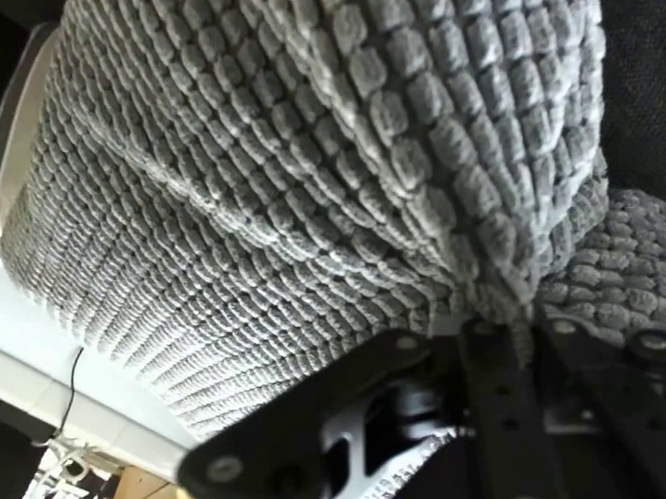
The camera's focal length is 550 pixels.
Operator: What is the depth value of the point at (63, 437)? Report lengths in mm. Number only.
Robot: 1108
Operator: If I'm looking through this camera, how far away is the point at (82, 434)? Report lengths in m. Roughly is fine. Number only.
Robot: 1.09
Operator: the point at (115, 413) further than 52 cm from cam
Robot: yes
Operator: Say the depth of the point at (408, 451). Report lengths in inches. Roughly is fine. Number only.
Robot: 5
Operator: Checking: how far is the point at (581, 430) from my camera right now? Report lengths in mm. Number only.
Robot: 95
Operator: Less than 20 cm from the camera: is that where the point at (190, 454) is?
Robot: yes
